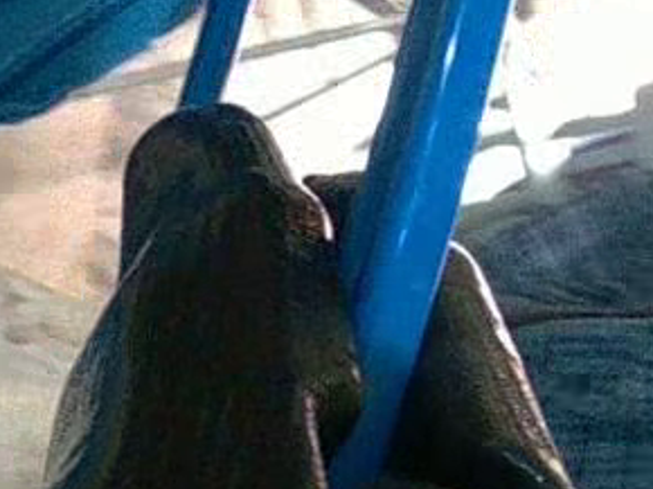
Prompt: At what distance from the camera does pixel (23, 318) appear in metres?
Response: 0.941 meters.

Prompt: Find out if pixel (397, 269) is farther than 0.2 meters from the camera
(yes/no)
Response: No.

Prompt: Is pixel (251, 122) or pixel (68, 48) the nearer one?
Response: Pixel (251, 122).

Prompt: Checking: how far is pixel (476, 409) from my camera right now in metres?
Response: 0.065 meters.

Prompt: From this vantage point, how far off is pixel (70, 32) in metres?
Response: 0.148 meters.

